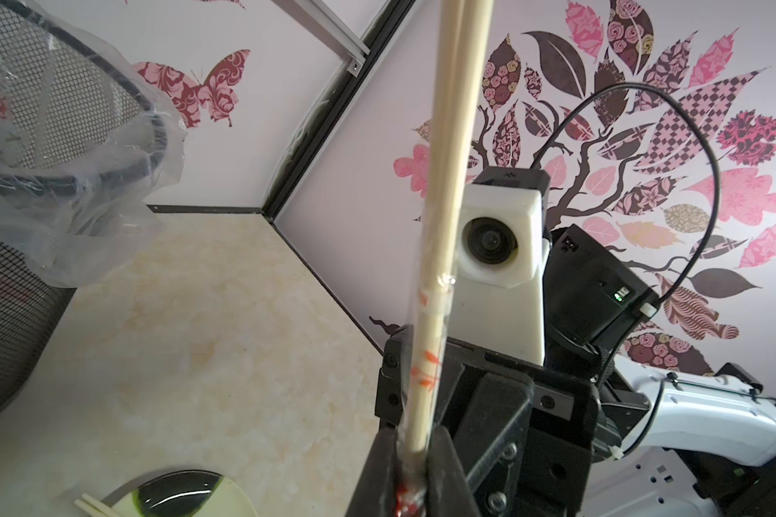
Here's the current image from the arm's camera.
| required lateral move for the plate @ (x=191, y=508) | left |
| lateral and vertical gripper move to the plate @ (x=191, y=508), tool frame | left 216 mm, down 264 mm |
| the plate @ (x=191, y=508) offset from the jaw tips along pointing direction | 126 mm |
